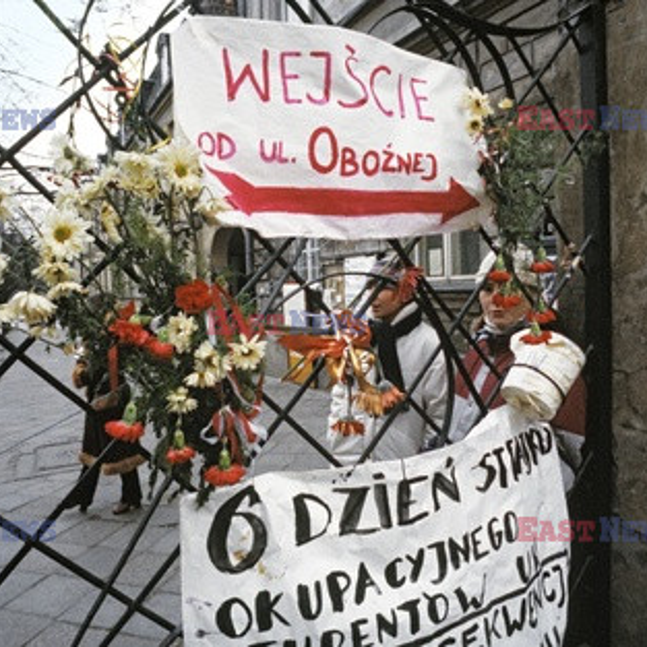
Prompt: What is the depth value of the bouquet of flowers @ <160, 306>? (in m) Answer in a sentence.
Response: I'd estimate 1.16 m.

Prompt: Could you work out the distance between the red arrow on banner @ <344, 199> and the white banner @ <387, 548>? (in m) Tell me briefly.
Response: Roughly 0.66 m in a straight line.

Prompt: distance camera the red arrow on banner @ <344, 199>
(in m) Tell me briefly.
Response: About 1.39 m from the camera.

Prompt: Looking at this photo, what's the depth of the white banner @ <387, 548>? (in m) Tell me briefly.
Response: Close to 1.34 m.

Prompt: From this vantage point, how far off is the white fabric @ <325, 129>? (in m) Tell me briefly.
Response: Approximately 1.37 m.

